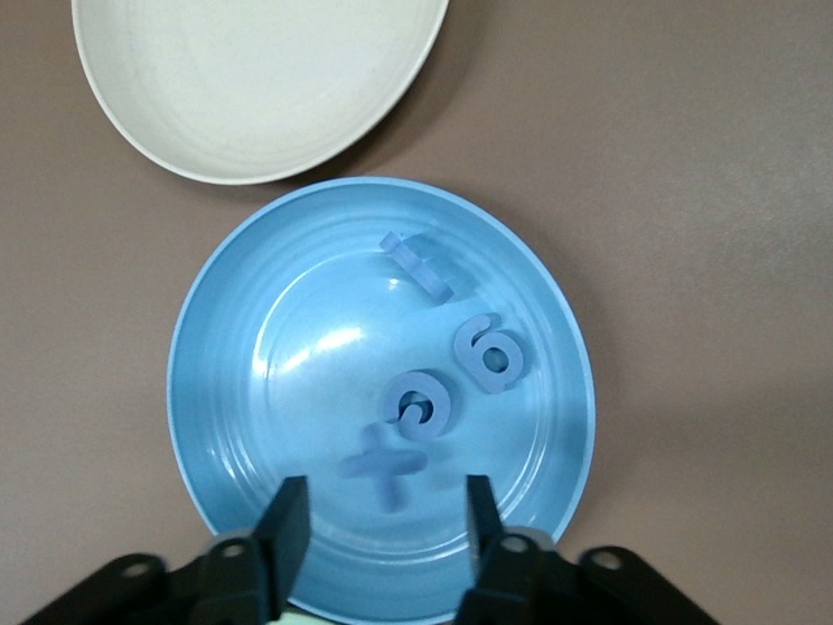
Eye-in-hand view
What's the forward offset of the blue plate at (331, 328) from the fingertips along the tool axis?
9.3 centimeters
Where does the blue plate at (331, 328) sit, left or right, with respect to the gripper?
left
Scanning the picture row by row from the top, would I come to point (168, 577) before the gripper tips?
no
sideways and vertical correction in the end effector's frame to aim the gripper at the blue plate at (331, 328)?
left 3.2 centimeters, up 4.2 centimeters
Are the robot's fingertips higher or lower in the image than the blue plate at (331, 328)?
lower
